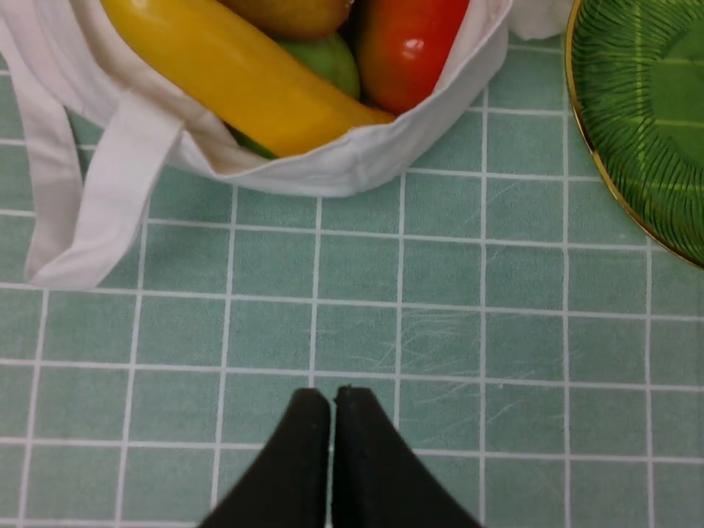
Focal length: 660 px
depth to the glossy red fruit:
31.1 cm
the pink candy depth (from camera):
Pink candy not visible
